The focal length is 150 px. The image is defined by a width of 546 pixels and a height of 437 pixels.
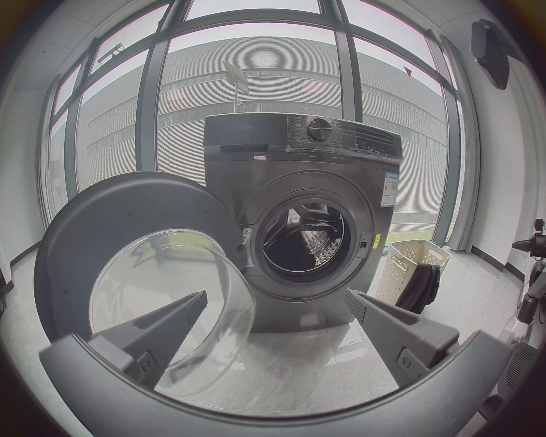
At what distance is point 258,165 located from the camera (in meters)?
0.354

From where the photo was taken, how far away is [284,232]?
28.78 inches

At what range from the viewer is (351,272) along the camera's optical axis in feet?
1.577

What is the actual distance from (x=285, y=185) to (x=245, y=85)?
0.946 meters

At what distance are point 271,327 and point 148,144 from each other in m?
1.375

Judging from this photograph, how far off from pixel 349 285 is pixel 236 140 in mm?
606

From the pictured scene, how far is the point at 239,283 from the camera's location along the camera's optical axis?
0.275 m

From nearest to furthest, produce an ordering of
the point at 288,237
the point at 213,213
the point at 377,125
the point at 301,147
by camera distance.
the point at 213,213, the point at 301,147, the point at 288,237, the point at 377,125

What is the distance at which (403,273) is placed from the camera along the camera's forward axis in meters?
0.544

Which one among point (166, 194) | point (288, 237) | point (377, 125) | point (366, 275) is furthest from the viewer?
point (377, 125)

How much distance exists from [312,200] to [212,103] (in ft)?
3.338

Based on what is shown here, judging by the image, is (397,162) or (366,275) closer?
(397,162)

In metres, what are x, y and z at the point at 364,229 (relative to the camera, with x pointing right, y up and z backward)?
(0.296, -0.037, -0.431)

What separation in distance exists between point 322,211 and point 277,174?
424 mm

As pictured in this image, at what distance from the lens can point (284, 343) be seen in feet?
1.728

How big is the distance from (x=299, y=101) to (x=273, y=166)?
840 millimetres

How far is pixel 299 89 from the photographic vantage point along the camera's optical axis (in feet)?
2.659

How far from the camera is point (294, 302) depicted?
502mm

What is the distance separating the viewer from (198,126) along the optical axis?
0.877 meters

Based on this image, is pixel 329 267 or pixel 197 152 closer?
pixel 329 267

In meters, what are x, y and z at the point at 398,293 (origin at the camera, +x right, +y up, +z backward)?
(0.643, -0.384, -0.563)

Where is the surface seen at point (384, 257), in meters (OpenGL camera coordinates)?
(1.024, -0.357, -1.128)

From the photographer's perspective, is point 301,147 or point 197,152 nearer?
point 301,147
